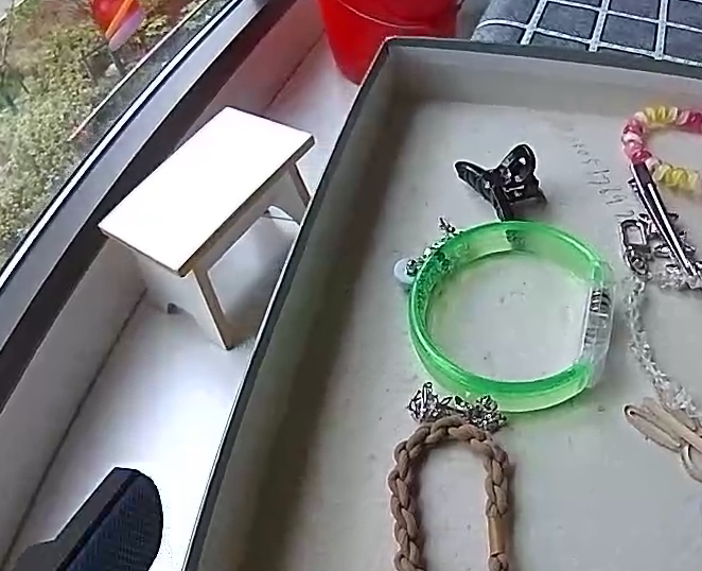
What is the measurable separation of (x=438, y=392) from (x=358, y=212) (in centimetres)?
9.4

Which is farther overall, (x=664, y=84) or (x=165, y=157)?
(x=165, y=157)

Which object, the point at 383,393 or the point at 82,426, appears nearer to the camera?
the point at 383,393

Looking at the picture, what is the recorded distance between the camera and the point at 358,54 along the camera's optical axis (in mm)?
1224

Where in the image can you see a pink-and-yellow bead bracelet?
(694,151)

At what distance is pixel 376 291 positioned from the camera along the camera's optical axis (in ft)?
0.837

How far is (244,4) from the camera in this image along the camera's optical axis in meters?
1.230

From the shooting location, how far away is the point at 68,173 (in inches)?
36.90

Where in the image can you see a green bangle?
[510,326]

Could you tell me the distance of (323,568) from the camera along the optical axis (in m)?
0.191

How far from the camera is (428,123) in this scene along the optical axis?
1.034ft

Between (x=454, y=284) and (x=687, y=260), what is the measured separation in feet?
0.307

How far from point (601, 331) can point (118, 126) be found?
0.966 m

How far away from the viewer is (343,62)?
1.285 m

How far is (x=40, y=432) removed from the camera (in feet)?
2.771

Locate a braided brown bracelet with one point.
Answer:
(455, 528)

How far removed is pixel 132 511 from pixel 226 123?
91.7 cm

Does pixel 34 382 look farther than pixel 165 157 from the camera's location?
No

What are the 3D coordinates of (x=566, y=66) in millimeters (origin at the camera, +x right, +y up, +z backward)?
(103, 108, -294)

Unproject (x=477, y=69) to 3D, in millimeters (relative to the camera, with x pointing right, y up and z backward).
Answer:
(61, 108, -309)
